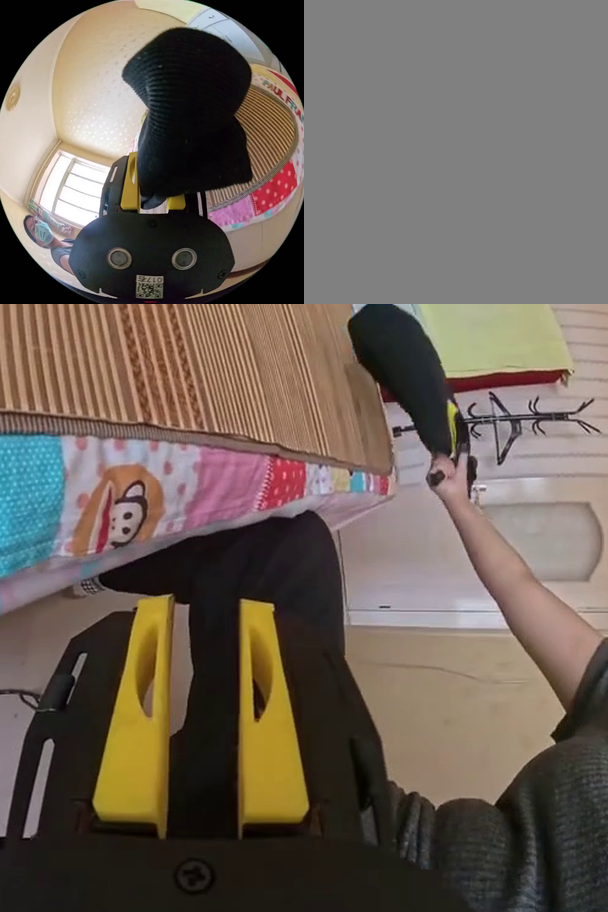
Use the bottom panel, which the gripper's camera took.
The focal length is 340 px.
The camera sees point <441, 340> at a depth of 1.59 m.
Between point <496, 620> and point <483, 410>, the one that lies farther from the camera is point <496, 620>.
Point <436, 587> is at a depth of 2.53 m.
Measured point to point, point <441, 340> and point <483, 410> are 0.52 m apart.
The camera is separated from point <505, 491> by 2.09 m.
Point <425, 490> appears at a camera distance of 2.28 m.
